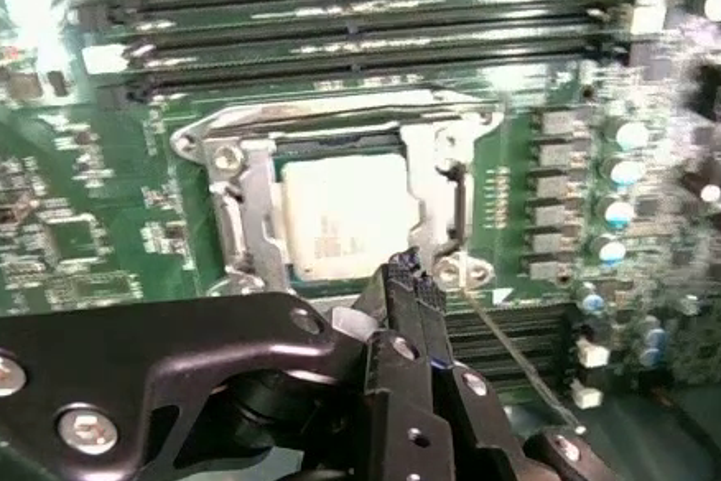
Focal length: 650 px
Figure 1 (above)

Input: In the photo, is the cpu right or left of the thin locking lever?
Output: left
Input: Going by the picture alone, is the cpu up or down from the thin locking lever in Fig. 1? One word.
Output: up
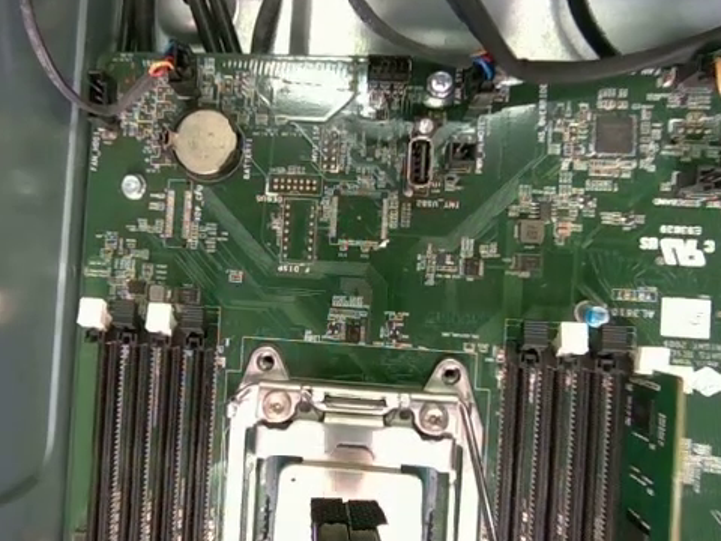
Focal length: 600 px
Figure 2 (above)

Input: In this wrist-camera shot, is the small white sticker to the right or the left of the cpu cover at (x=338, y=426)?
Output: right
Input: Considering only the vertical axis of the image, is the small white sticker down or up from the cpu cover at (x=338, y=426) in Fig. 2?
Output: up
